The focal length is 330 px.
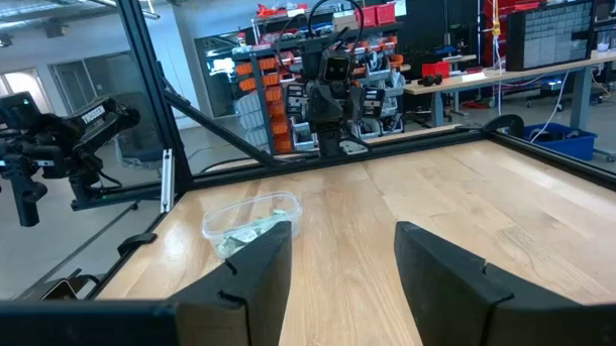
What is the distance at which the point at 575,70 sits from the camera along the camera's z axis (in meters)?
2.288

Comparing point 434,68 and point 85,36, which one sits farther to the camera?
point 85,36

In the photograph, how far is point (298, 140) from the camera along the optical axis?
2558 mm

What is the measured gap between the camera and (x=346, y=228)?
0.481 metres

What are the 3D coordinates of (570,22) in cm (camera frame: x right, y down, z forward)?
(172.9, -99.3, 213.3)

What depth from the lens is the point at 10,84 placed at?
4444 millimetres

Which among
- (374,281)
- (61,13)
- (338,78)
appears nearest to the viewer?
(374,281)

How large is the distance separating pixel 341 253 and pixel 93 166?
64.4cm

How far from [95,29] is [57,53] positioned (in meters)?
0.616

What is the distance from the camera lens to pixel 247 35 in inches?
131.20

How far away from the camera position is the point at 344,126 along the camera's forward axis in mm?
752

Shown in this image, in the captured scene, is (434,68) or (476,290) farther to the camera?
(434,68)

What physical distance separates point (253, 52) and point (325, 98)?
2.119m

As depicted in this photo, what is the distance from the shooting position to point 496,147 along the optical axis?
27.29 inches

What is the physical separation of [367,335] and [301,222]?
253mm

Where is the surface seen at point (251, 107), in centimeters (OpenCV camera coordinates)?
(-45.4, -53.1, 266.0)

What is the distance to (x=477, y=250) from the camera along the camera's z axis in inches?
14.96

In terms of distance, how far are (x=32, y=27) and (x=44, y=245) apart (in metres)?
3.476

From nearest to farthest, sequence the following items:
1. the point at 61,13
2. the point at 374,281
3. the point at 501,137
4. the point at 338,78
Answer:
the point at 374,281 < the point at 338,78 < the point at 501,137 < the point at 61,13

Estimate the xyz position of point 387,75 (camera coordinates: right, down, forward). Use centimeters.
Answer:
(52.9, -65.3, 218.0)

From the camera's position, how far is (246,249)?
3.21 inches

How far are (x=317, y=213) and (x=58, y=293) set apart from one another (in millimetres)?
355

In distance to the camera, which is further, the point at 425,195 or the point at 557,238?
the point at 425,195
